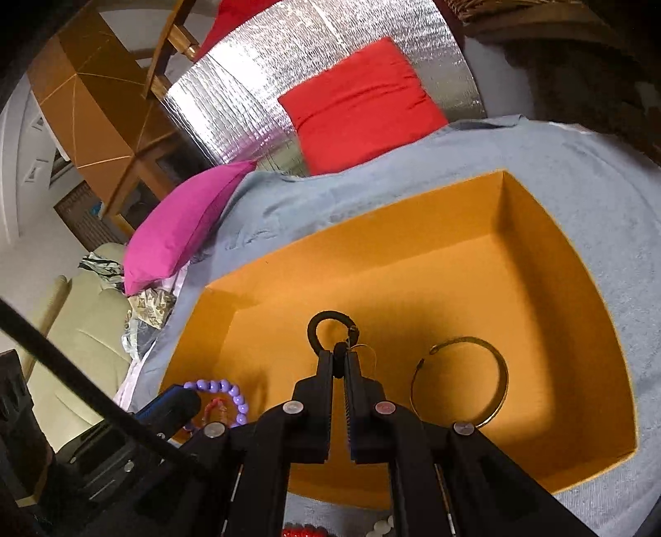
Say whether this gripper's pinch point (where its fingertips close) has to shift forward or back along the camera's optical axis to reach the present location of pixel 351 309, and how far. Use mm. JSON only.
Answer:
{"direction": "forward", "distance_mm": 99}

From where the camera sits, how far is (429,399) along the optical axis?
13.8 cm

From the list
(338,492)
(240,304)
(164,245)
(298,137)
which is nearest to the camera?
(338,492)

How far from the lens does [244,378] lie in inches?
9.73

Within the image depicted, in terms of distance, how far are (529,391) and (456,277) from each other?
0.352 feet

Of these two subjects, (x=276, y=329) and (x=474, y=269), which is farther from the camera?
(x=276, y=329)

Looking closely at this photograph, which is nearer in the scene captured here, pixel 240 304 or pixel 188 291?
pixel 240 304

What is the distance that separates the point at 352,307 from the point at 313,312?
0.05 m

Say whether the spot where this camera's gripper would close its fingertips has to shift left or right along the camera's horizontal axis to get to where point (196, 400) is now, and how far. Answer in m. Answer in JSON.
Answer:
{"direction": "left", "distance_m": 0.090}

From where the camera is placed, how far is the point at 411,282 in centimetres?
21.0

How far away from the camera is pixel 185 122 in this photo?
69.0 cm

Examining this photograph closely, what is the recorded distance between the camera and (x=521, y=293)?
0.475 feet

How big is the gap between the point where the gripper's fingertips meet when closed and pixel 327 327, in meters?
0.10

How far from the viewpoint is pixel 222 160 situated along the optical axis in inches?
32.47

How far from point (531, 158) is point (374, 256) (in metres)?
0.27

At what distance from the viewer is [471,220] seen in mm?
186

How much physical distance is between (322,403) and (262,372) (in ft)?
0.56

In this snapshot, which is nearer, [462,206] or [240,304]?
[462,206]

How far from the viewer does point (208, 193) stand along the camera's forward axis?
1.597ft

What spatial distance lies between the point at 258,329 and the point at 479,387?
0.792 feet

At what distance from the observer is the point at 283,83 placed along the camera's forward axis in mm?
606

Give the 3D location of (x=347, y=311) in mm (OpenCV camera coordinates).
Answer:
(11, 19, 230)

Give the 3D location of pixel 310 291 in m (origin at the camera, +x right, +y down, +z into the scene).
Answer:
(-0.027, 0.000, 0.277)

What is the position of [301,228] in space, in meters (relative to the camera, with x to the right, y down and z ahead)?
(-0.055, -0.103, 0.405)

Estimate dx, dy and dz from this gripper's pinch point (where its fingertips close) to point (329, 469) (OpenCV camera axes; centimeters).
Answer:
(-0.5, 8.4, 1.1)

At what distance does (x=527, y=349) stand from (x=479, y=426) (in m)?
0.06

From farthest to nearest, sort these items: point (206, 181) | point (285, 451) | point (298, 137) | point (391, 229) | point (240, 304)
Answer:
point (298, 137) → point (206, 181) → point (240, 304) → point (391, 229) → point (285, 451)
